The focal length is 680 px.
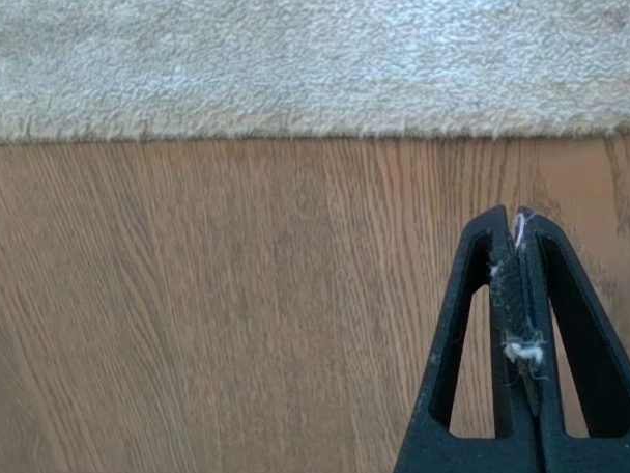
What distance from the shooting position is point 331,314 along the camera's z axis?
49.4cm

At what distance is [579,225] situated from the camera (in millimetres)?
428

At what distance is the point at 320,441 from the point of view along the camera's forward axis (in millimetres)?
539

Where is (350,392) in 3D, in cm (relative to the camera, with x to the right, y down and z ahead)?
(2.8, 11.9, 51.6)

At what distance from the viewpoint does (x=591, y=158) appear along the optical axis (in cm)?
41.0

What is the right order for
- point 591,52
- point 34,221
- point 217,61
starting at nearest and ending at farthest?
point 591,52 < point 217,61 < point 34,221

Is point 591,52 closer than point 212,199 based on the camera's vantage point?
Yes

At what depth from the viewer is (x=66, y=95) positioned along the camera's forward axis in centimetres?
46.8

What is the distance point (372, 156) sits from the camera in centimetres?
44.4

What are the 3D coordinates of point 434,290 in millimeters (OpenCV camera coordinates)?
(85, 38, 469)

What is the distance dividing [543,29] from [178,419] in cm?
40.0

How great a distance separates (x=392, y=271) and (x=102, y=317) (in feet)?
0.729

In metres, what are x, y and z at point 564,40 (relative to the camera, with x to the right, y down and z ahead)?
(0.139, -0.110, 0.363)

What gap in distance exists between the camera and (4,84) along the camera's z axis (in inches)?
18.74

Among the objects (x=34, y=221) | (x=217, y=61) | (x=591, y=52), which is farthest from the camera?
(x=34, y=221)

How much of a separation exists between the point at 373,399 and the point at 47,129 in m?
0.289

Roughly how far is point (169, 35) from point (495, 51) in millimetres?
196

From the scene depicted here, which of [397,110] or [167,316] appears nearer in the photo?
[397,110]

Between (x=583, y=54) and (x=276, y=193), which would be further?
(x=276, y=193)

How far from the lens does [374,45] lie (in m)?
0.401

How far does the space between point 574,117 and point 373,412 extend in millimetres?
271

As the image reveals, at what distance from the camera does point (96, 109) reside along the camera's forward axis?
0.467 m

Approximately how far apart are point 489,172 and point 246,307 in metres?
0.202
